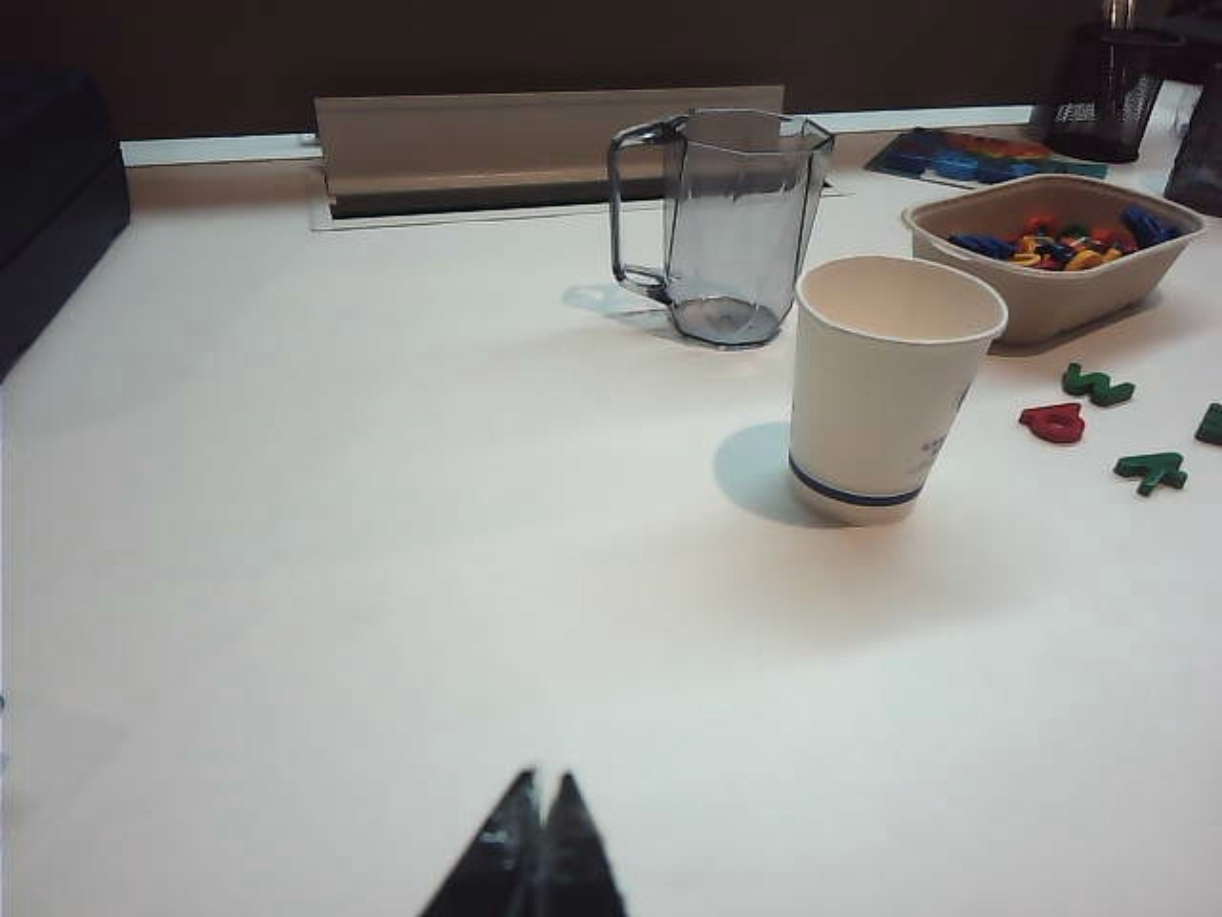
How long is the paper cup located at [881, 440] please?
A: 6.2 inches
B: 2.6 inches
C: 4.0 inches
D: 9.7 inches

C

Which is nearer to us in this shot, the pen holder located at [1096, 115] or the paper cup located at [881, 440]?
A: the paper cup
B: the pen holder

A

Width of the paper cup located at [881, 440] please.
A: 2.3 inches
B: 3.5 inches
C: 1.0 inches
D: 1.5 inches

A

